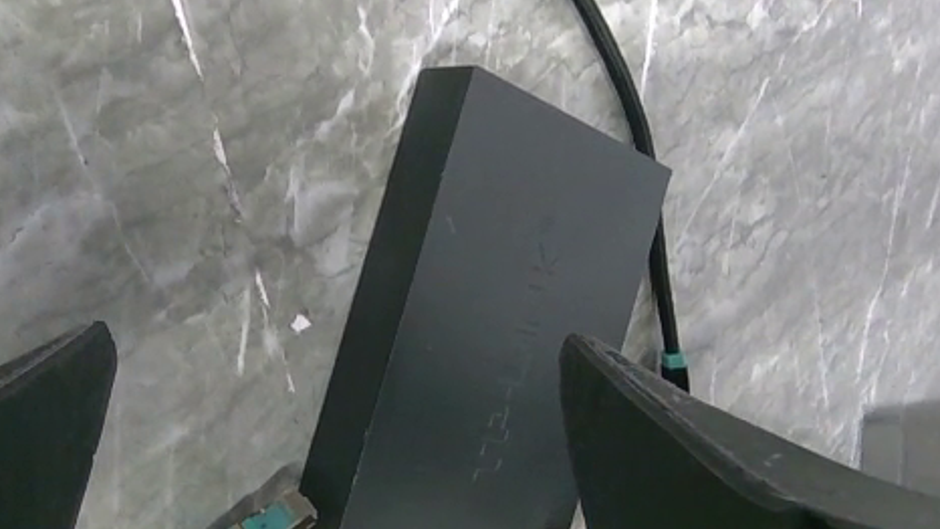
Input: Along the approach axis, how far is the black box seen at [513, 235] ahead of the jaws? (Unit: millimetres) Number only.
Output: 78
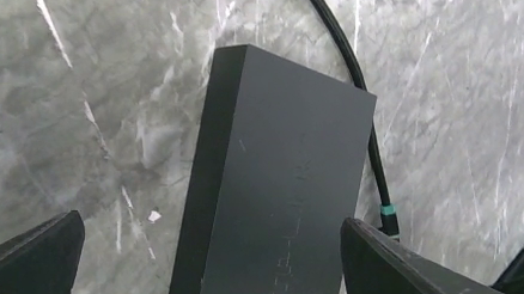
Input: Along the approach axis, how far is the black box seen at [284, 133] ahead of the jaws? (Unit: millimetres) Number only.
Output: 79
